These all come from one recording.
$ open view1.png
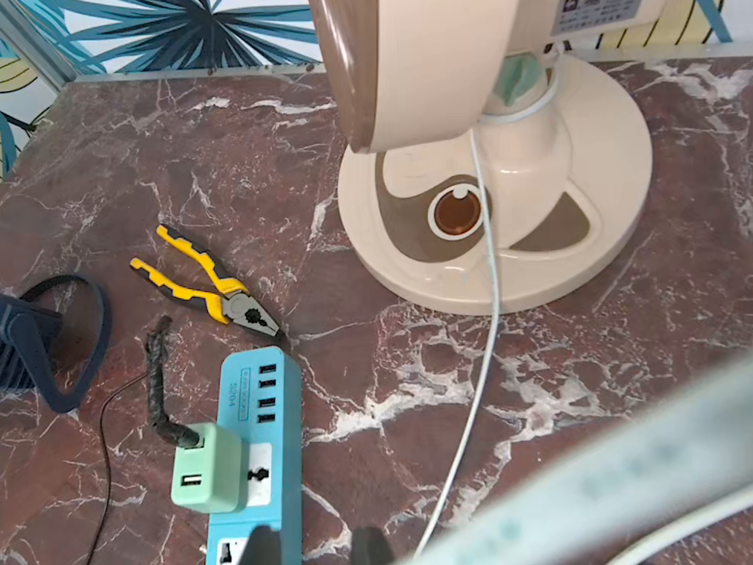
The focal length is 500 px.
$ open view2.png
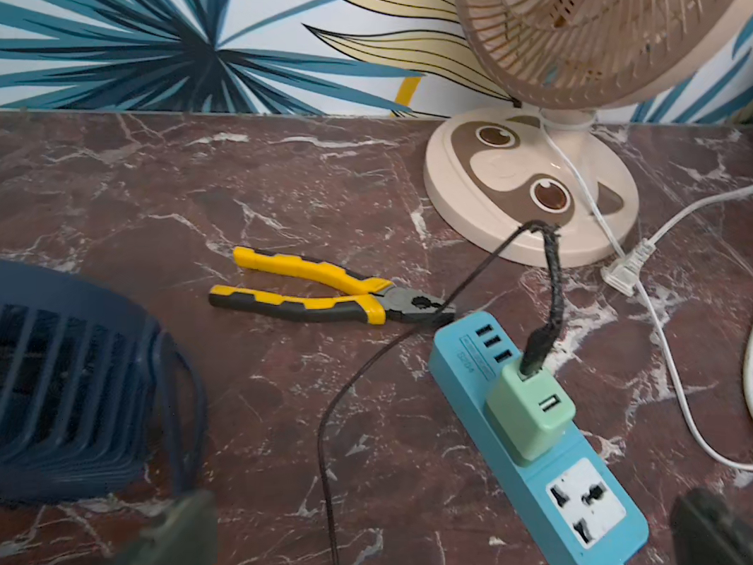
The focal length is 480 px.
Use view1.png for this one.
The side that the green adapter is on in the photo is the left.
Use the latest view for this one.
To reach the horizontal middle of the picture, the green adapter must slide left.
